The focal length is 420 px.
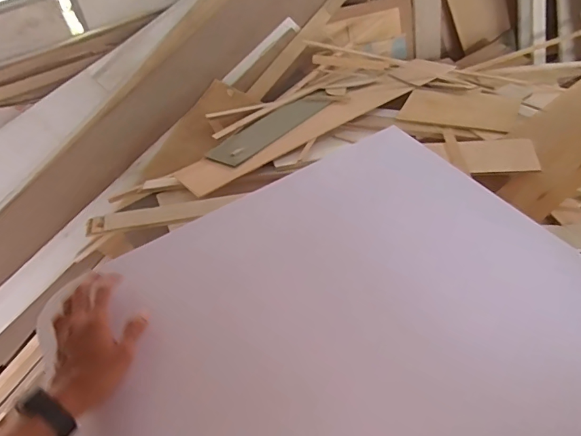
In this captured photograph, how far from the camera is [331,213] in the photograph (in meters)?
0.692

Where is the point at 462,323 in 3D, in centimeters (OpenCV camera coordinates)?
(24.3, 14.8, 58.9)

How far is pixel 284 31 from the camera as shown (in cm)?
183.4

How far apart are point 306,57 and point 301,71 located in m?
0.066

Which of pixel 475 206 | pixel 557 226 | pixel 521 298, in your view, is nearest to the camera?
pixel 521 298

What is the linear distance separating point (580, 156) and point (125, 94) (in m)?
1.574

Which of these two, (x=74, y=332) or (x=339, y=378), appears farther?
(x=339, y=378)

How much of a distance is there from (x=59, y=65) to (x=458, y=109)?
1745 mm

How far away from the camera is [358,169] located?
0.703 m

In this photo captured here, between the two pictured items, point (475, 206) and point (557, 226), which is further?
point (557, 226)

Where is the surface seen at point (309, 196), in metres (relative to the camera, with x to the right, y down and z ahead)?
(0.032, -0.035, 0.695)

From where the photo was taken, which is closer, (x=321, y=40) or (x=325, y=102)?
(x=325, y=102)

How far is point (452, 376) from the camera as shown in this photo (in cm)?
56.1

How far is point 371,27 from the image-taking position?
1.980 metres

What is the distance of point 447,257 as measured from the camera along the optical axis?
63.3 centimetres

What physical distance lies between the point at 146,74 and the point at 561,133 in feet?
4.922

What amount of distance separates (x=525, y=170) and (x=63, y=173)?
1480 millimetres

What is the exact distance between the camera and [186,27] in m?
1.785

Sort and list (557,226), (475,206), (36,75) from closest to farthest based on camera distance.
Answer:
(475,206), (557,226), (36,75)

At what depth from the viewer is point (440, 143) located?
1.234 meters

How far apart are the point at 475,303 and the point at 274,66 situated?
57.67 inches

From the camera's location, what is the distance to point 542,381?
1.666ft

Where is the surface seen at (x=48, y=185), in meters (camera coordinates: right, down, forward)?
(-0.849, -0.114, 1.464)
